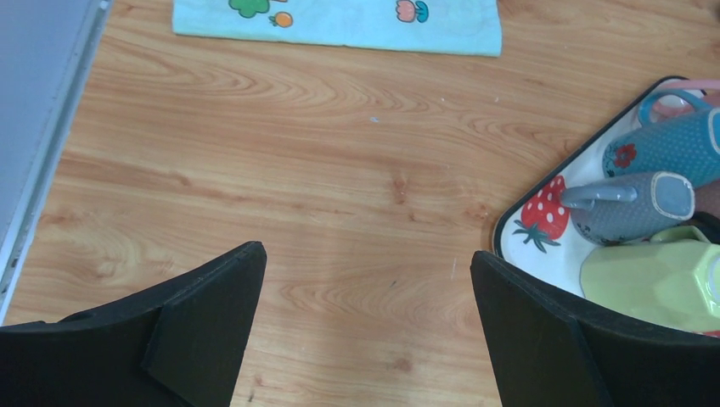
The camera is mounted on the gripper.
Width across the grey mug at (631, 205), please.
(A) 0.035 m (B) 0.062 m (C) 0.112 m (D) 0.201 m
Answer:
B
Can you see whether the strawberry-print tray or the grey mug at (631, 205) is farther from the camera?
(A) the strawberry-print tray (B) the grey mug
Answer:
A
